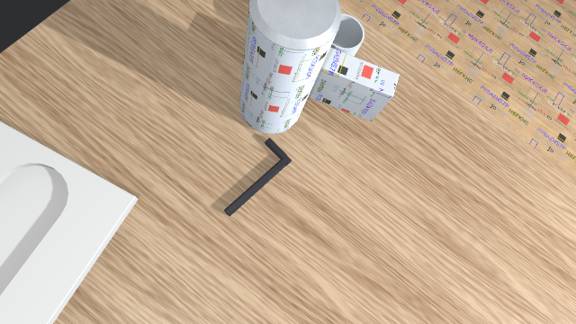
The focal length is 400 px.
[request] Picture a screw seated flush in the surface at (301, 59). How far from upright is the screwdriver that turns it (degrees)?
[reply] 90
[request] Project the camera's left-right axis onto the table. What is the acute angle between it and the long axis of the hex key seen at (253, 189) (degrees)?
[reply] 45
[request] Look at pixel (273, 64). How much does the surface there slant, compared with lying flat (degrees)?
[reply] 90
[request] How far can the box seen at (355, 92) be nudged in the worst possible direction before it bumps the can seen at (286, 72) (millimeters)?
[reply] 4
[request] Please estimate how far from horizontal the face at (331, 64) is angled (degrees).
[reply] 0
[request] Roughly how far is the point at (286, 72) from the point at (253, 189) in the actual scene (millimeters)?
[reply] 111
